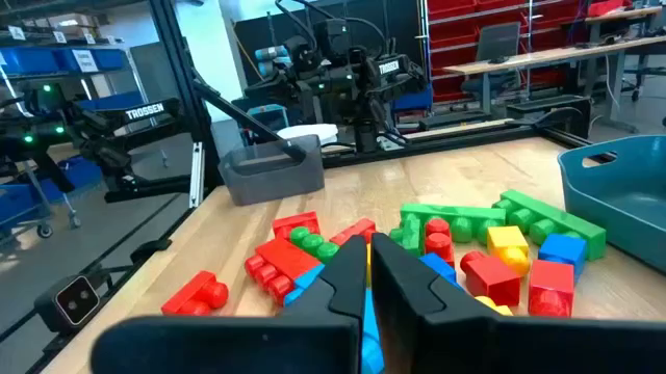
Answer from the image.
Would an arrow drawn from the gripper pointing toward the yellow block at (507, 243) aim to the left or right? right
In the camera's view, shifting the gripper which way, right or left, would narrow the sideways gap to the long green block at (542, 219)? right
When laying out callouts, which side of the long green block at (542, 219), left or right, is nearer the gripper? left
